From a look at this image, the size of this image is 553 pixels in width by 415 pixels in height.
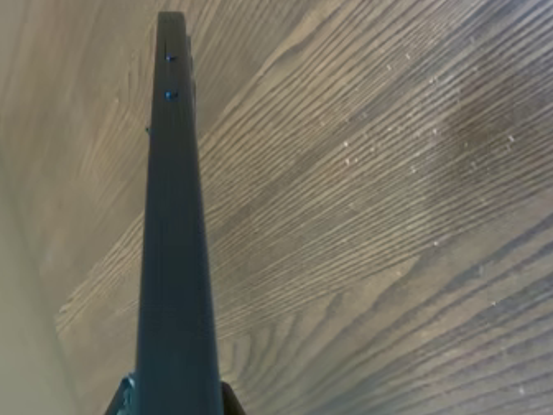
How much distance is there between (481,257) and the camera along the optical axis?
292 millimetres

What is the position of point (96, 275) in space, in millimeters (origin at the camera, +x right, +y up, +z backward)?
(-240, -91, -685)

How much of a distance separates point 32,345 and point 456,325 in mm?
767

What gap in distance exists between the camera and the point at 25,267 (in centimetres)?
89.7

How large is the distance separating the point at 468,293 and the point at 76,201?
54.0 centimetres

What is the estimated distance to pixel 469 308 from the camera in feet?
0.990

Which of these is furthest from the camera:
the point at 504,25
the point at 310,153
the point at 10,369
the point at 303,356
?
the point at 10,369

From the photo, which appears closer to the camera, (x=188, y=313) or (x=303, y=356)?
(x=188, y=313)

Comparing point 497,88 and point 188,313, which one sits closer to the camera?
point 188,313

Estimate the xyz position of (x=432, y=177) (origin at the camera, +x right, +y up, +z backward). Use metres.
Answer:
(0.082, 0.016, -0.304)

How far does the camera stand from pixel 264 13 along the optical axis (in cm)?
37.5

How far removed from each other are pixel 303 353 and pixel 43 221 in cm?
57.6

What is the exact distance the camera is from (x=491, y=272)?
0.951 ft

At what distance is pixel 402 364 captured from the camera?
1.119ft

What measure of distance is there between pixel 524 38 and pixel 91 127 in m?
0.490

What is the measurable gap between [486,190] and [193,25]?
0.269m

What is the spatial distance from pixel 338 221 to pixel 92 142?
1.249 ft

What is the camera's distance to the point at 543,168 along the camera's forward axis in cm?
26.3

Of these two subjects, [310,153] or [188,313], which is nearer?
[188,313]

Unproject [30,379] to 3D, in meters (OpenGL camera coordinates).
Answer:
(-0.408, -0.287, -0.835)

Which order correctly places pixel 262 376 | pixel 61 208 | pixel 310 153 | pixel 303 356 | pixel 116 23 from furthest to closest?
1. pixel 61 208
2. pixel 116 23
3. pixel 262 376
4. pixel 303 356
5. pixel 310 153

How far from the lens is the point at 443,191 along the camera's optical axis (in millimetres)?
301

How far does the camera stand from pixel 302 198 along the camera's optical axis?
14.94 inches
